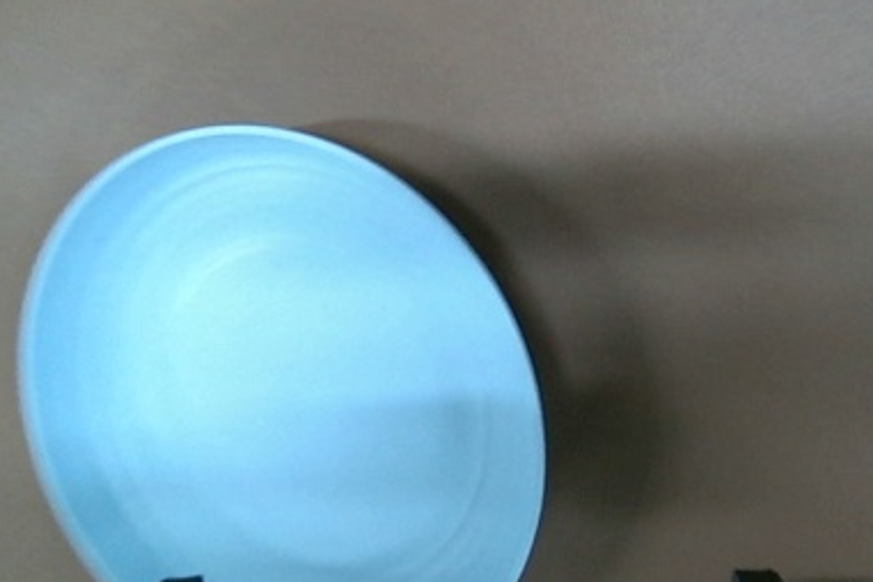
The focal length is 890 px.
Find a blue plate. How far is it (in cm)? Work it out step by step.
Location: (282, 395)
Opposite edges: (46, 241), (519, 573)
Apparent size = √((519 - 46)² + (573 - 241)²) = 578 px
Real size ≈ 19.4 cm
Distance = focal length · real size / apparent size = 890 · 19.4 / 578 = 29.9 cm
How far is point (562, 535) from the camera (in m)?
0.30
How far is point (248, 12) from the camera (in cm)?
29.5
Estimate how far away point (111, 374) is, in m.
0.33
